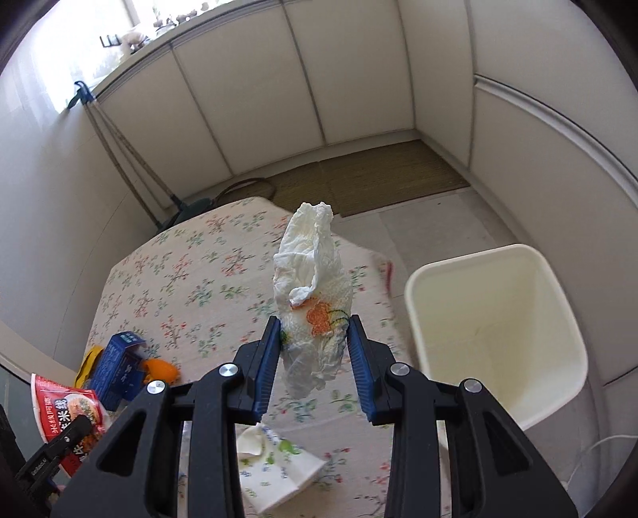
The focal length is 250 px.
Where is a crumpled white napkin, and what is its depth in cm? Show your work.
Position in the image: (311, 287)
Opposite edges: (276, 304), (352, 295)
Span in pixels = sqrt((352 - 276)^2 + (304 - 295)^2) = 77 px
Actual span: about 3.6 cm
Depth = focal length * actual span / span in pixels = 250 * 3.6 / 77 = 11.7 cm
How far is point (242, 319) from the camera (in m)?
0.30
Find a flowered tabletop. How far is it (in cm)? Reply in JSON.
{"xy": [191, 287], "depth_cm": 35.6}
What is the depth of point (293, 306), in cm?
11.0
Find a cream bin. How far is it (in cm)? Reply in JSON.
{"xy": [495, 335], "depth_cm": 36.3}
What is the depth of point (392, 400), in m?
0.07
